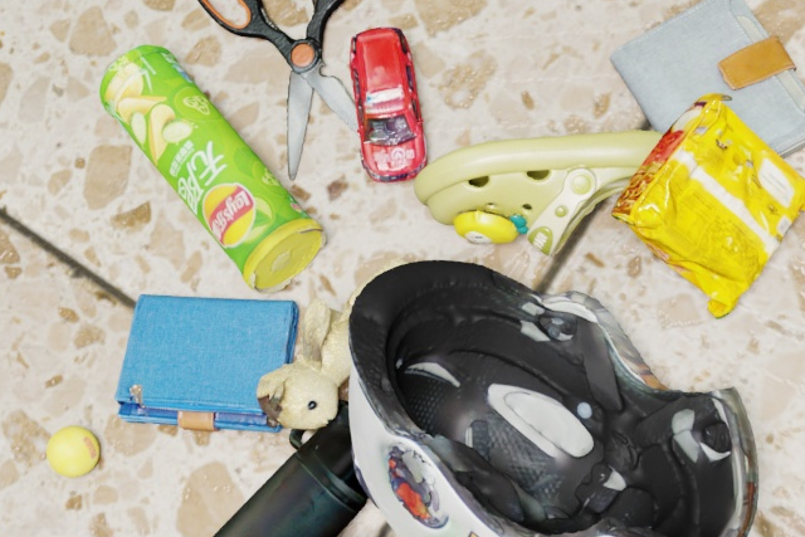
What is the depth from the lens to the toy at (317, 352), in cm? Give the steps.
Edges: (355, 289), (309, 436)
Physical size across the line of sight ≈ 11.1 cm
Size in the image = √((355 − 309)² + (436 − 289)²) = 154 px
Focal length ≈ 1150 px
Distance from the camera = focal length × physical size ÷ size in the image = 1150 × 11.1 ÷ 154 = 82.9 cm
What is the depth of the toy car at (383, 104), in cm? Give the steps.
Edges: (376, 28), (397, 182)
Physical size across the line of sight ≈ 11.8 cm
Size in the image = √((397 − 376)² + (182 − 28)²) = 155 px
Distance from the camera = focal length × physical size ÷ size in the image = 1150 × 11.8 ÷ 155 = 87.5 cm
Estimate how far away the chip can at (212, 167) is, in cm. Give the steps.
Edges: (116, 60), (299, 273)
Physical size across the line of sight ≈ 22.0 cm
Size in the image = √((299 − 116)² + (273 − 60)²) = 281 px
Distance from the camera = focal length × physical size ÷ size in the image = 1150 × 22.0 ÷ 281 = 90.0 cm
